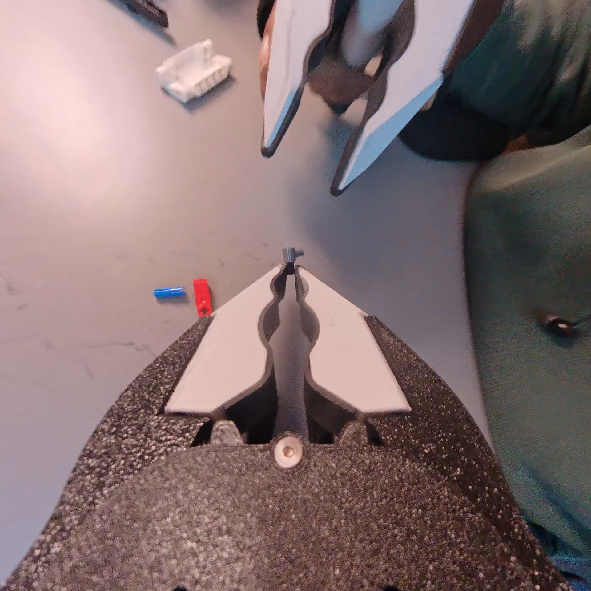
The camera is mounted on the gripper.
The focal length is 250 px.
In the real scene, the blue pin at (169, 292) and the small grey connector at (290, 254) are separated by 7.2 centimetres, point to point.
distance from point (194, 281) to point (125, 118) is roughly 12.0 centimetres
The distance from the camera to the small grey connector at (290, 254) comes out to 15.0 centimetres.
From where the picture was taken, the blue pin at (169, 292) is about 13.9 centimetres away.
